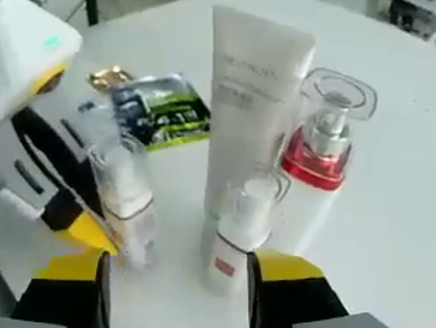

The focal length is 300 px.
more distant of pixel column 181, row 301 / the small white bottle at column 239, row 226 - Pixel column 181, row 301.
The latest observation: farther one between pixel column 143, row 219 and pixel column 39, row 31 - Pixel column 143, row 219.
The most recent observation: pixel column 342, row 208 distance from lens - 29.5 centimeters.
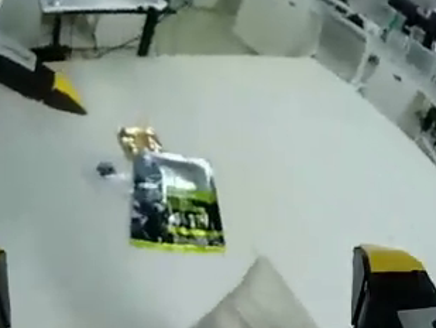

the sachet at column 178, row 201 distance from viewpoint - 39.7 centimeters.
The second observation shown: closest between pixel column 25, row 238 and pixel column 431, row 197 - Pixel column 25, row 238.
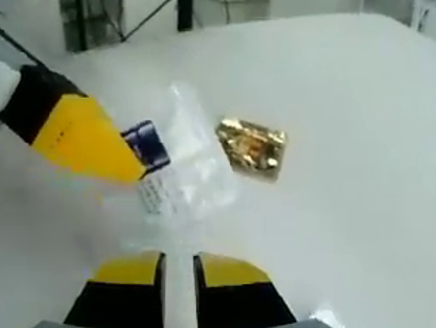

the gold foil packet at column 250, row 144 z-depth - 26.3 centimeters.
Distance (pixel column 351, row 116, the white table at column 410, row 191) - 11.7 centimeters.
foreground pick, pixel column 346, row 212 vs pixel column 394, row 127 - Pixel column 346, row 212.
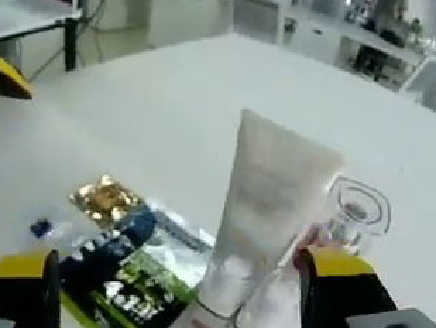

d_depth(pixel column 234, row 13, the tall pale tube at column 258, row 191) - 185.6 centimeters.
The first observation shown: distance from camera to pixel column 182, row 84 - 43.6 centimeters.
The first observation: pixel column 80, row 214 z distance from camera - 18.8 centimeters.
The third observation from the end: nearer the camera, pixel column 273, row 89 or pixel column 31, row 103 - Pixel column 31, row 103.
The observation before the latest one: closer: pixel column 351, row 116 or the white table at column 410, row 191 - The white table at column 410, row 191.
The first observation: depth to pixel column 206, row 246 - 25.4 centimeters.
